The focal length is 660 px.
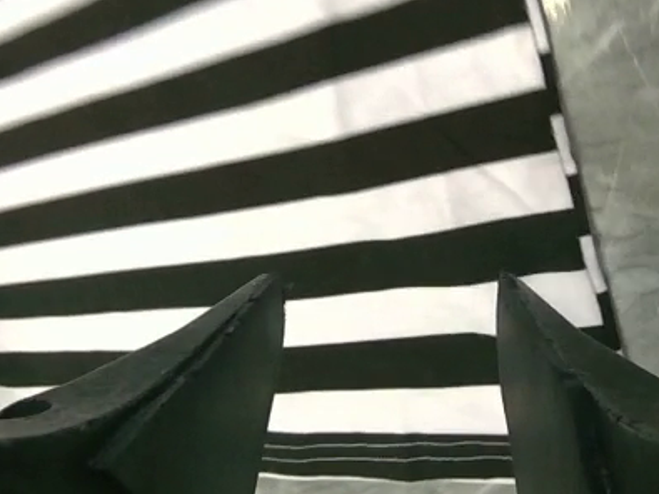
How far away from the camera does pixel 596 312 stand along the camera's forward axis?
0.199 metres

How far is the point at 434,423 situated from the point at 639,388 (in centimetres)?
17.0

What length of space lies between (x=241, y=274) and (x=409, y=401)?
86 millimetres

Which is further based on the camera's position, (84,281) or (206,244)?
(84,281)

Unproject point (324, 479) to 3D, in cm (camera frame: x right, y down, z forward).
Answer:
(-0.1, 9.8, 28.3)

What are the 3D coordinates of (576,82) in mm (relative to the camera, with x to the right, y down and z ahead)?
(73, -49, 185)

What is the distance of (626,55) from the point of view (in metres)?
0.175

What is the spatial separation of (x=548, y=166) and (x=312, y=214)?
92 mm

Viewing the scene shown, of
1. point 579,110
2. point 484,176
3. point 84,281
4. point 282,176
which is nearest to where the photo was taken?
point 579,110

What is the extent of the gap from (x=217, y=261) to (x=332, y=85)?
3.70 inches

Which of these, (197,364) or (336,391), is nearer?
(197,364)

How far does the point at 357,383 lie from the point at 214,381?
0.535 ft

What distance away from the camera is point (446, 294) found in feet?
0.745

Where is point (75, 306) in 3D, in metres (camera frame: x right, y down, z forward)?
(-0.124, 0.029, 0.343)

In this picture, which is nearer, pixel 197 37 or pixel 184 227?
pixel 197 37

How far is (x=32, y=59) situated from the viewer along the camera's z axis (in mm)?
313

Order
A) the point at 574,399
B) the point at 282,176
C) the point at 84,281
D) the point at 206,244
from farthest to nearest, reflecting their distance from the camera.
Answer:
1. the point at 84,281
2. the point at 206,244
3. the point at 282,176
4. the point at 574,399

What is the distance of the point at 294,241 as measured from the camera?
0.257 metres

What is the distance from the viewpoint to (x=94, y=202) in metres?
0.315

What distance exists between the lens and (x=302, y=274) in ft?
0.851

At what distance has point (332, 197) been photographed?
242mm

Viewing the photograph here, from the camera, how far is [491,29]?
0.194 meters
